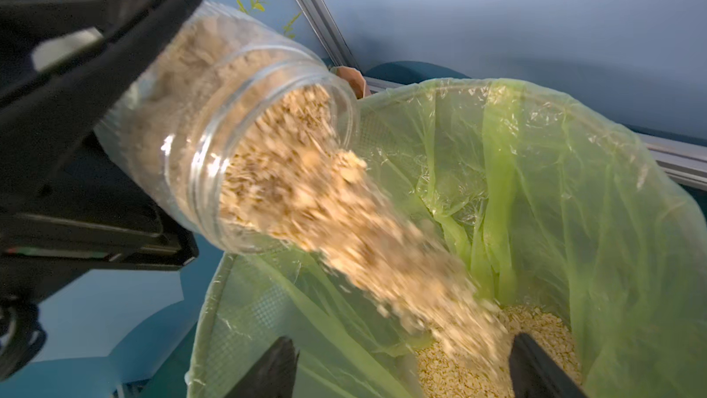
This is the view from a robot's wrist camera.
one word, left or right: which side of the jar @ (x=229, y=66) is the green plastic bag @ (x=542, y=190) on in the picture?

Right.

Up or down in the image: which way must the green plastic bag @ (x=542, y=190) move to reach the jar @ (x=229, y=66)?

Up.

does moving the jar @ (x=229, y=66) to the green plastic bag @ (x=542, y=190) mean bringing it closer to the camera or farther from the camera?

Farther.

